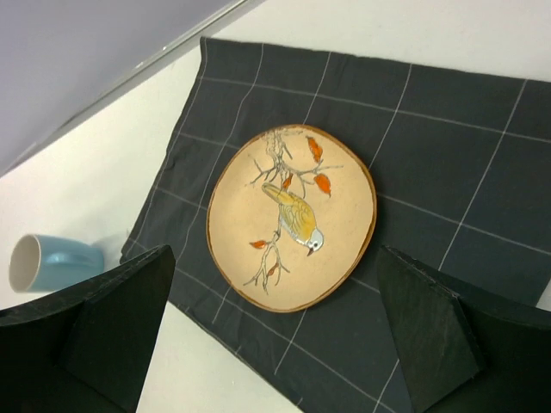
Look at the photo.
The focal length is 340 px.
Q1. From the wrist camera's view, which side of the mug faces toward the gripper: left or right?
A: right B: left
A1. A

Q2. For the longest reach from an image edge to the mug, should the arm enter from the left or right edge?
A: left B: right
A2. B

